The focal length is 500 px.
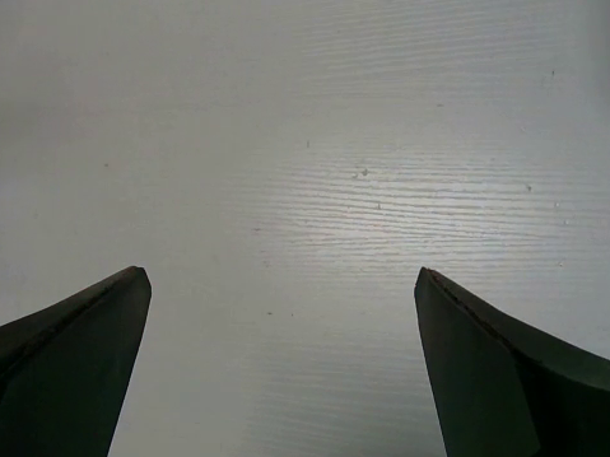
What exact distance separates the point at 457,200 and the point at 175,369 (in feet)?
0.662

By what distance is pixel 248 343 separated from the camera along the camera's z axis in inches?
11.94

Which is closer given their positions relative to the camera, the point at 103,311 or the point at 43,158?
the point at 103,311

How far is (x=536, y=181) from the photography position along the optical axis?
0.266m

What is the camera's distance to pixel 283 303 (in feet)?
0.985

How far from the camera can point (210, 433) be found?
302 millimetres

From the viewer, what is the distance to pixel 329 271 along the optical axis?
0.294m

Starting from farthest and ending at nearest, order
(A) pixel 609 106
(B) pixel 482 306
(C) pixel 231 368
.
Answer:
(C) pixel 231 368, (A) pixel 609 106, (B) pixel 482 306

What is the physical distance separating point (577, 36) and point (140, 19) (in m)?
0.293

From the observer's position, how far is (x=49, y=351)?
0.092 meters

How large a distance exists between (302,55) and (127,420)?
0.262m

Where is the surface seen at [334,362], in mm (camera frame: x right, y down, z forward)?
(17, 76, 286)

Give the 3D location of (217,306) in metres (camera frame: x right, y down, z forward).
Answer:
(-0.055, 0.049, 0.314)

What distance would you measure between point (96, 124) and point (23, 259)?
0.376ft

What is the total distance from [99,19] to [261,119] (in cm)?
16.8

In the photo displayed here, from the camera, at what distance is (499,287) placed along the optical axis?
0.264 meters

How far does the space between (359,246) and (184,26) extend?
8.09 inches

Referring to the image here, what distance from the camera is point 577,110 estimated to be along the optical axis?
0.870 feet

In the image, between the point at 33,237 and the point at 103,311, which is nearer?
the point at 103,311

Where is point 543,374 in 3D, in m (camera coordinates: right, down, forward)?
(0.036, 0.022, 0.076)

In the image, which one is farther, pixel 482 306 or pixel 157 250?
pixel 157 250

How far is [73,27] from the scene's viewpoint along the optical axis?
0.388 m

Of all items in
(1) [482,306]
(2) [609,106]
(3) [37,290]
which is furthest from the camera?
(3) [37,290]
